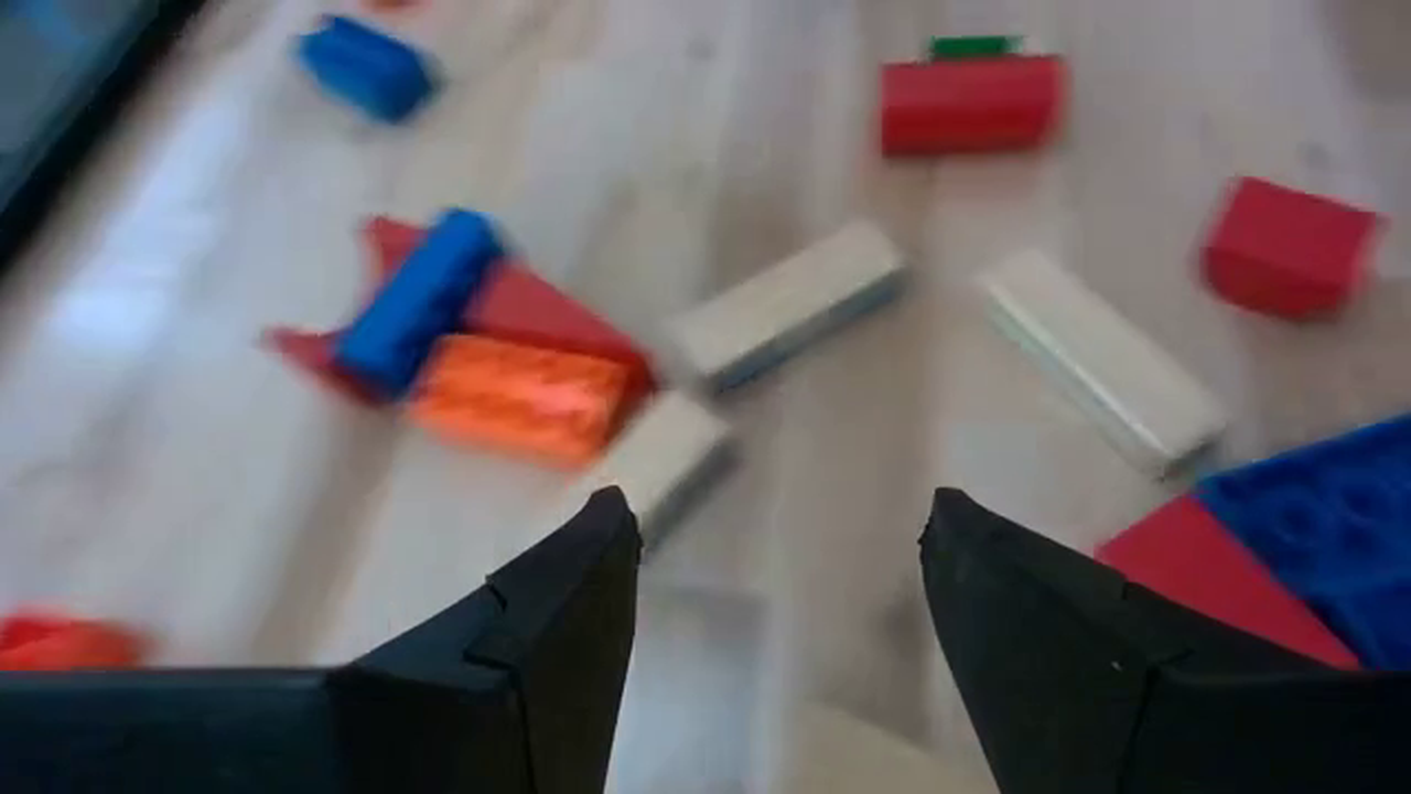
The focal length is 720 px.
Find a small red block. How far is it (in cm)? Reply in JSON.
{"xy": [1178, 554], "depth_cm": 15.8}
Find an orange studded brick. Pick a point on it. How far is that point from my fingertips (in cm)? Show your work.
Where the fingertips would meet: pixel (778, 528), depth: about 11.0 cm
Orange studded brick: pixel (521, 398), depth: about 21.9 cm
Forward = object depth - fingertip depth = 21.9 - 11.0 = 10.9 cm
Right of the fingertips: about -6.9 cm
Down from the fingertips: about -2.1 cm
Distance = sqrt(forward^2 + right^2 + down^2) = sqrt(10.9^2 + (-6.9)^2 + (-2.1)^2) = 13.1 cm
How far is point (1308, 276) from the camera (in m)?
0.196
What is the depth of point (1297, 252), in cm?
19.9
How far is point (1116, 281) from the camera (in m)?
0.228
